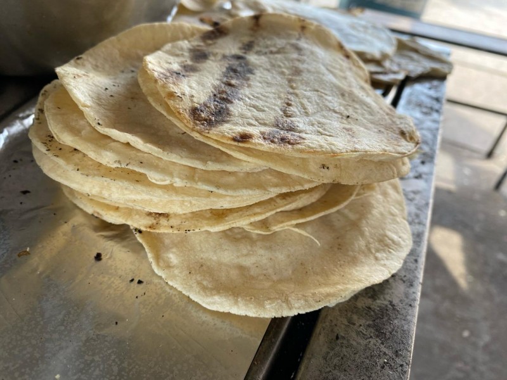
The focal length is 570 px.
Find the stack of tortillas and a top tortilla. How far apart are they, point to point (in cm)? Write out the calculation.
Stack of tortillas: pixel (236, 159), depth ≈ 26.9 cm
Top tortilla: pixel (279, 92), depth ≈ 29.9 cm
Gap in the image plane ≈ 4.3 cm
Depth gap = 29.9 - 26.9 = 3.0 cm
Straight-line distance = √(gap in the image plane² + depth gap²) = √(4.3² + 3.0²) = 5.2 cm
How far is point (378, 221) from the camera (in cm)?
32.1
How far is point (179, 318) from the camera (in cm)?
28.0
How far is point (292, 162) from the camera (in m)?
0.267
